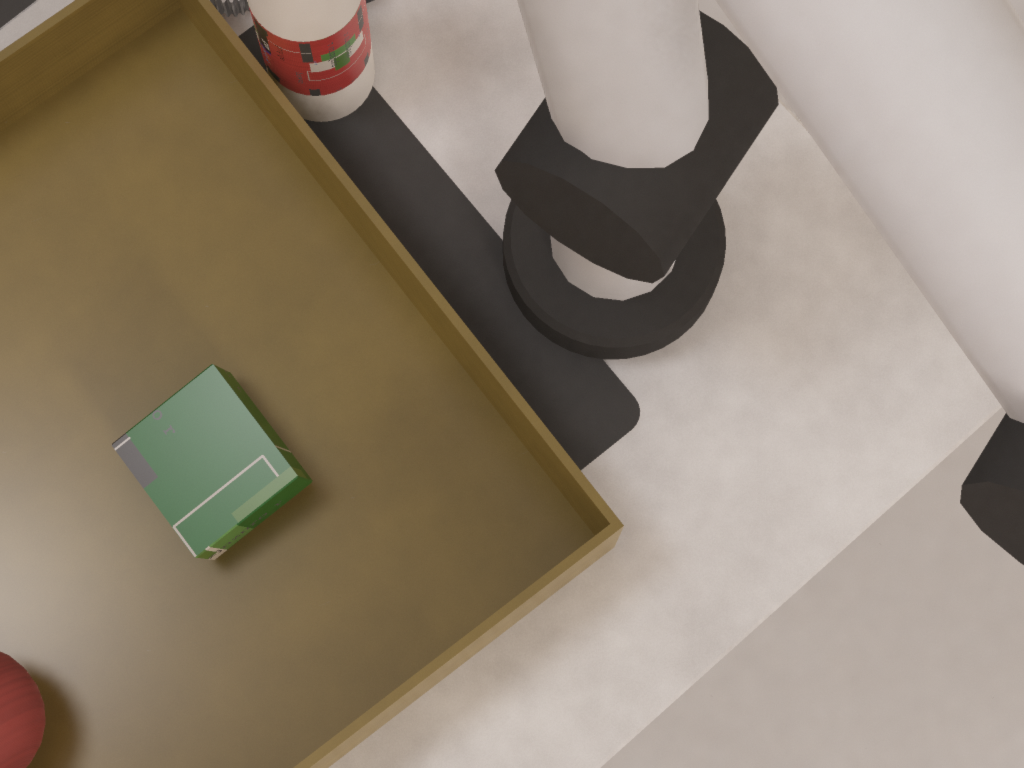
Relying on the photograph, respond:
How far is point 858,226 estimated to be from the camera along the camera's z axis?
110.8 cm

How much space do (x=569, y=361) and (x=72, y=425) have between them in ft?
0.90

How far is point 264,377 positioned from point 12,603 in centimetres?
18.0

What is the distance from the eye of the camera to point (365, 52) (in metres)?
1.07

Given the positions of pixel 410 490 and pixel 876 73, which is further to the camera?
pixel 410 490

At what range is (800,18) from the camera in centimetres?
56.6

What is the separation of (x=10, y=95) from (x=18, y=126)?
0.03m

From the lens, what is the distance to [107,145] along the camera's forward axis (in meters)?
1.11

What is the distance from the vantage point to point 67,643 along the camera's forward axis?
1.05 m

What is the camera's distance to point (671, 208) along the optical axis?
0.88 meters

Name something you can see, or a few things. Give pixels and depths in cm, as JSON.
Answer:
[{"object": "box", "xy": [211, 463], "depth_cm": 102.8}]

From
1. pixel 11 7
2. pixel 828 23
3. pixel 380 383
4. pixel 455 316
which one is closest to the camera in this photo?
pixel 828 23

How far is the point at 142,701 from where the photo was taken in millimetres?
1040

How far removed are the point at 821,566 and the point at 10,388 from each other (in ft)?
1.48

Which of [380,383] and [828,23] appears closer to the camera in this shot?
[828,23]

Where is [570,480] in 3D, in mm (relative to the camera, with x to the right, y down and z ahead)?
(30, 50, 1013)

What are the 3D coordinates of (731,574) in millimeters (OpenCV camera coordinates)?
(118, 103, 1063)

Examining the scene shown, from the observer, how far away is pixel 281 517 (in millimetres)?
1064
